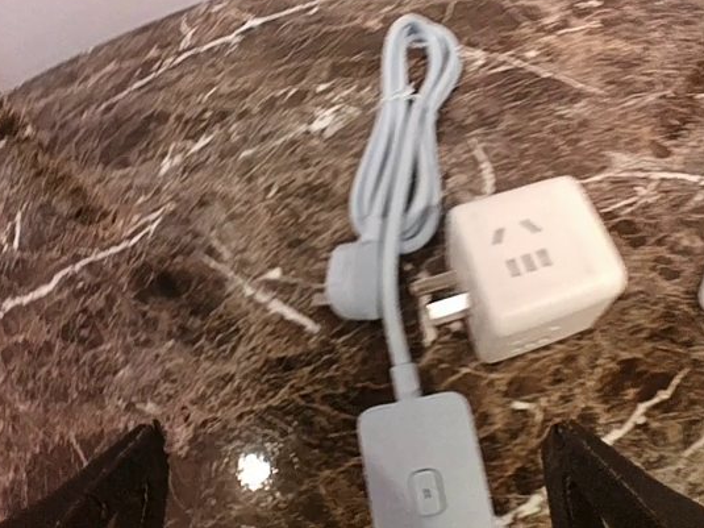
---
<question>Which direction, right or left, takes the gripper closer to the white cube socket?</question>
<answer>Right</answer>
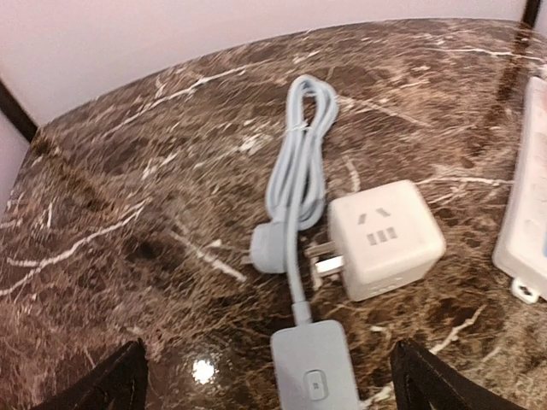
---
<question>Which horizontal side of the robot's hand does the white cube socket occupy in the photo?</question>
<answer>Right</answer>
